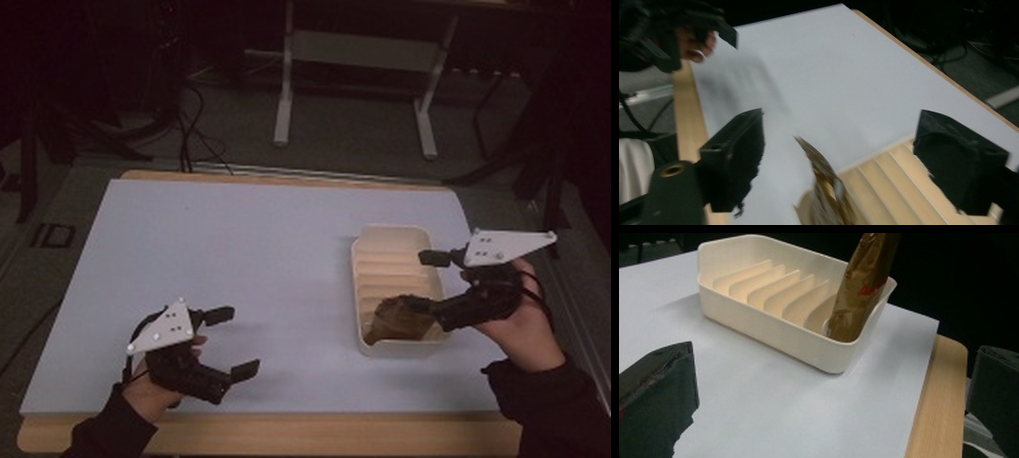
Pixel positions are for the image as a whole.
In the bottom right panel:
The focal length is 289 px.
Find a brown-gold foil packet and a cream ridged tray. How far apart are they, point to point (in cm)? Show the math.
Brown-gold foil packet: pixel (866, 272), depth ≈ 28.3 cm
Cream ridged tray: pixel (750, 260), depth ≈ 44.6 cm
Offset in the image plane ≈ 15.7 cm
Depth offset = 44.6 − 28.3 = 16.3 cm
Straight-line distance = √(offset in the image plane² + depth offset²) = √(15.7² + 16.3²) = 22.6 cm
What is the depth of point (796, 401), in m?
0.290
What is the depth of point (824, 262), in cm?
41.4
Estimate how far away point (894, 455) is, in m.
0.256
